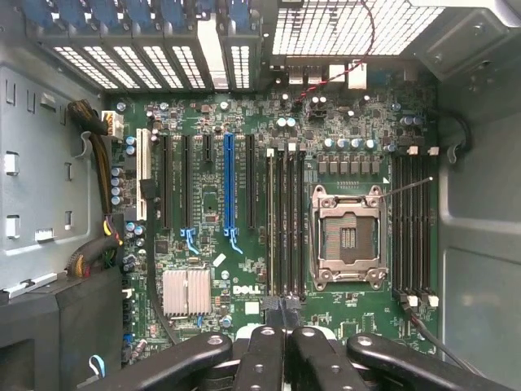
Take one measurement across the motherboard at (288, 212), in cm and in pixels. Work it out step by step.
Actual size: about 30.8 cm
Edge pixels: (123, 215), (437, 211)
Size in the image = sqrt((437 - 123)^2 + (215 - 211)^2) = 314 px
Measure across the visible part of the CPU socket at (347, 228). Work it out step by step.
Actual size: about 8.4 cm
Edge pixels: (347, 196), (348, 282)
Size in the image = sqrt((348 - 347)^2 + (282 - 196)^2) = 86 px
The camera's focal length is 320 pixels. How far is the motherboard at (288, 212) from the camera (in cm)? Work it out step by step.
Distance = focal length * actual size / size in the image = 320 * 30.8 / 314 = 31.4 cm
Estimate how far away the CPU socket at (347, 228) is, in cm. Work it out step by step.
Distance = focal length * actual size / size in the image = 320 * 8.4 / 86 = 31.3 cm
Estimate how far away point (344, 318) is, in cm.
31.6
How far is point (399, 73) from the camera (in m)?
0.30
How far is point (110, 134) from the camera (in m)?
0.29
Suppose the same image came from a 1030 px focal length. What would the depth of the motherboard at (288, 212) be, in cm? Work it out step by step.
Distance = focal length * actual size / size in the image = 1030 * 30.8 / 314 = 101.0 cm
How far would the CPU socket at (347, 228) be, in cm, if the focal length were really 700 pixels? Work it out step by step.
Distance = focal length * actual size / size in the image = 700 * 8.4 / 86 = 68.4 cm
